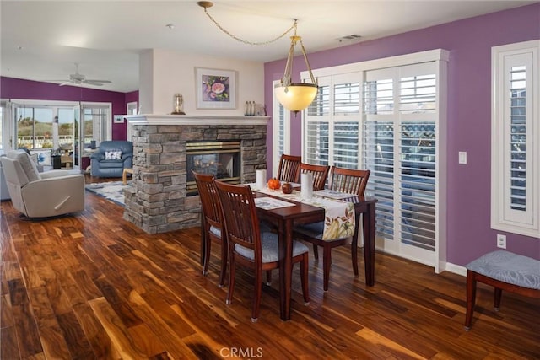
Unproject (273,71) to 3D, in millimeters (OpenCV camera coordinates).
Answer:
(57, -1644, 5984)

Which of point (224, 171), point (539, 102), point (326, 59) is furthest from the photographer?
point (224, 171)

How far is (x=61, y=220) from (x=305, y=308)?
4399 mm

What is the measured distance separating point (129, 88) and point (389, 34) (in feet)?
26.7

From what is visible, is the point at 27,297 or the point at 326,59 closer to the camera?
the point at 27,297

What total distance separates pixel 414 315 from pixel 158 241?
3.11 m

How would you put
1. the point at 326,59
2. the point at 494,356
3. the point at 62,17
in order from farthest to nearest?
the point at 326,59
the point at 62,17
the point at 494,356

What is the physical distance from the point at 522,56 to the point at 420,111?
0.95 m

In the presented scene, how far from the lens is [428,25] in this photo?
12.6ft

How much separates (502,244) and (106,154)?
9306 mm

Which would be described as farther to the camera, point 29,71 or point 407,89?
point 29,71

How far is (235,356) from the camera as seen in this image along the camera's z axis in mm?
2414

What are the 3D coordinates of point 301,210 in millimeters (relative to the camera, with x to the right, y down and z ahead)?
(239, 230, 2996)

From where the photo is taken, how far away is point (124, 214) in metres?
5.99

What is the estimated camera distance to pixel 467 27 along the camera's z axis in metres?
3.60

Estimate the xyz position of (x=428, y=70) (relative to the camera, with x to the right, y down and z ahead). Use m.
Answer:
(1.53, -1.06, 3.84)

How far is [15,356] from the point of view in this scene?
239cm

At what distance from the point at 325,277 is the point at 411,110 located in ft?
6.29

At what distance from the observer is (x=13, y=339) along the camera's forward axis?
258 centimetres

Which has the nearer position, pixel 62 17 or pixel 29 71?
pixel 62 17

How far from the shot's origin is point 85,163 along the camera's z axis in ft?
36.9

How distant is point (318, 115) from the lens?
5.09 metres

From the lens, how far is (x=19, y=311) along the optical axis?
2969 mm
